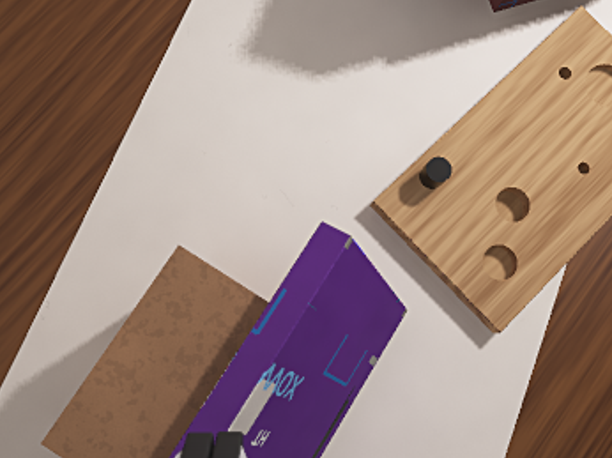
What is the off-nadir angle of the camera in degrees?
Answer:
10°
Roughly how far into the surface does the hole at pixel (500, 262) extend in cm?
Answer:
0.7 centimeters
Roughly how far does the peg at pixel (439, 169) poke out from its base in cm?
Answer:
1.5 centimeters
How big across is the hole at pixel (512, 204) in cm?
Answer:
1.9 centimeters
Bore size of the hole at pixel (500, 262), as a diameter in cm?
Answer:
1.9 centimeters
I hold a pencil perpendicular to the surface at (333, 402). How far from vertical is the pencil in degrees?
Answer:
62°
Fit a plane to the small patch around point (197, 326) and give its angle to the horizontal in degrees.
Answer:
0°
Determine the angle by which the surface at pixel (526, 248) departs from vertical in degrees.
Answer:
89°
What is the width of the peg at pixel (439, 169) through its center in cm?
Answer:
1.3 centimeters
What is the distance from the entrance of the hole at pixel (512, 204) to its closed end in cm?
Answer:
0.9 centimeters
